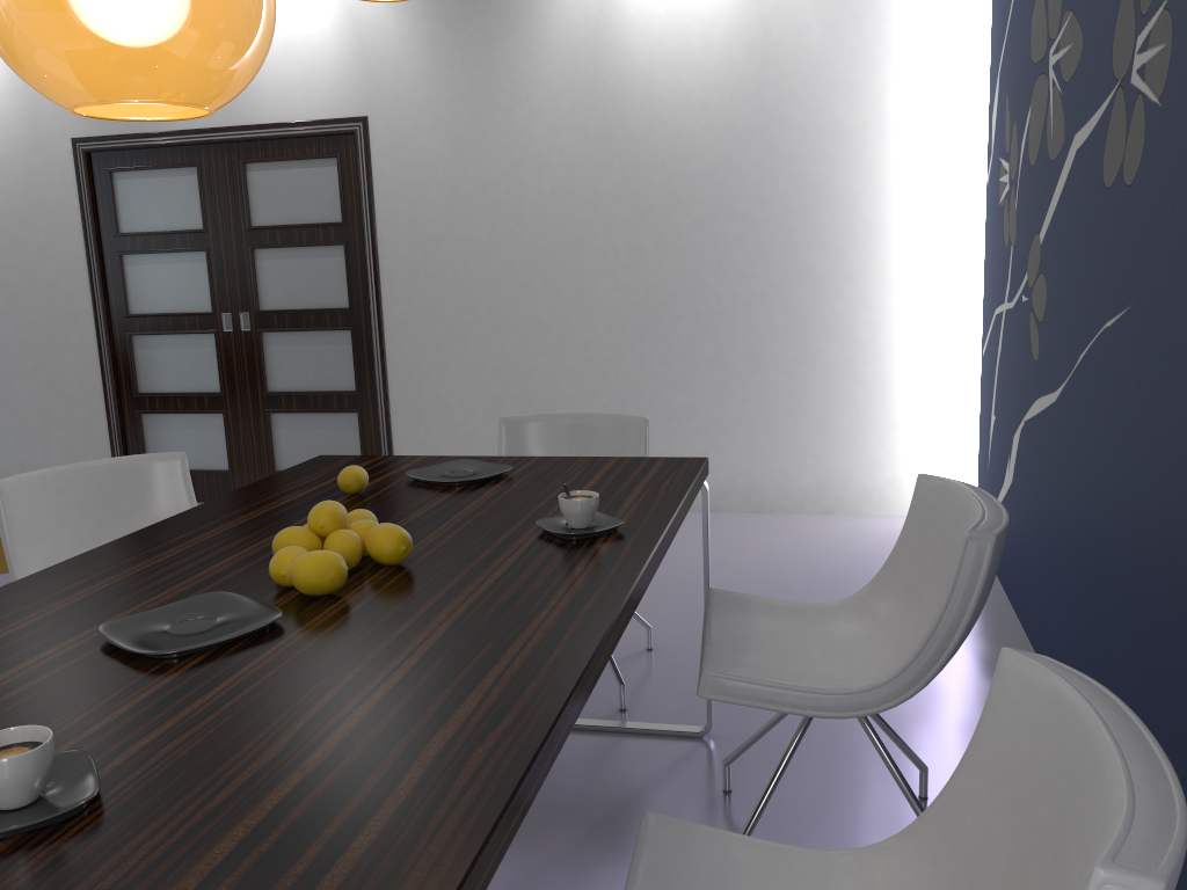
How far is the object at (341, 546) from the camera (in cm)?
184.6
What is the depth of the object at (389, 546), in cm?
186.2
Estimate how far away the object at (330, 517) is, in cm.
189.1
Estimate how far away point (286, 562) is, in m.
1.729
